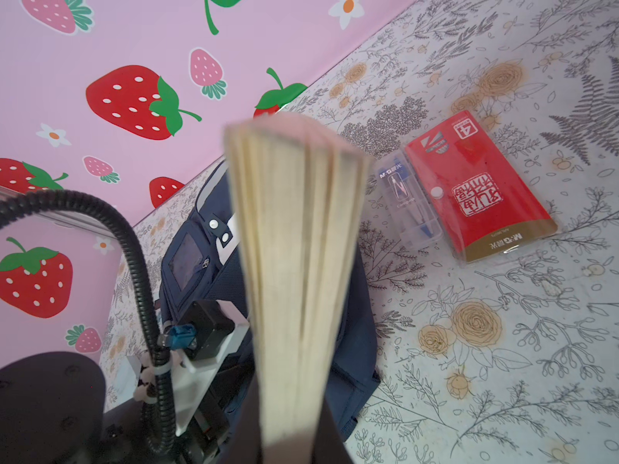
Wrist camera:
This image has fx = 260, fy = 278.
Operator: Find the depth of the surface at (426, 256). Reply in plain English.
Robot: About 30.6cm from the camera.
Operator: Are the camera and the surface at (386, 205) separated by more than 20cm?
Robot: Yep.
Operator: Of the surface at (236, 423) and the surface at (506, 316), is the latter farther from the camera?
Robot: Yep.
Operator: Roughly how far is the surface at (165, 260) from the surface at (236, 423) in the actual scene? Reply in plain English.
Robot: Best guess: 52.2cm.
